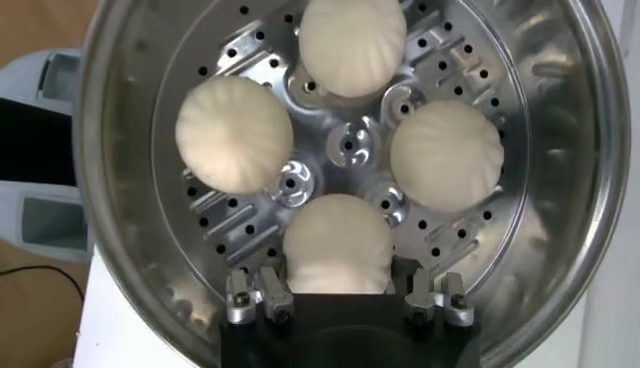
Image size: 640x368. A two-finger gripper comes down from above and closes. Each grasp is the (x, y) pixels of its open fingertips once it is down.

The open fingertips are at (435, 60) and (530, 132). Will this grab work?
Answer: No

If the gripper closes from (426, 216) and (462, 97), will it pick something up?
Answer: Yes

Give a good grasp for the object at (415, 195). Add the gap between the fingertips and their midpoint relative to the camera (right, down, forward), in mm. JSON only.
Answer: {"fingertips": [[423, 95], [456, 220]], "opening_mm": 90, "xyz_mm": [81, -19, 228]}

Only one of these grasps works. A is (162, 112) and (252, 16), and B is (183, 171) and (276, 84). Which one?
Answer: B

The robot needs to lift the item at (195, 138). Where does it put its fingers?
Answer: [[196, 189], [280, 86]]

